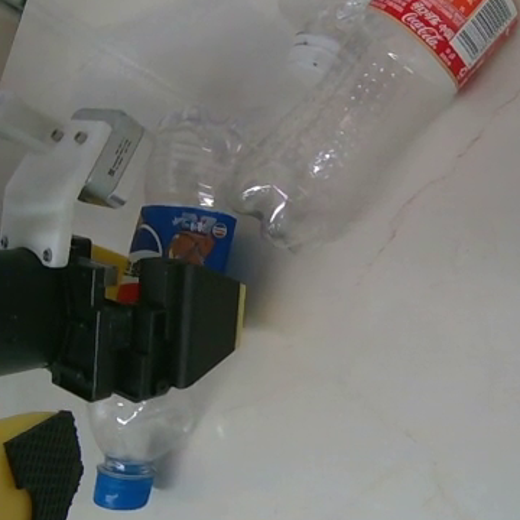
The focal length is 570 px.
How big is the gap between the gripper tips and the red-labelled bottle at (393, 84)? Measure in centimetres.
The red-labelled bottle at (393, 84) is 19.6 cm away.
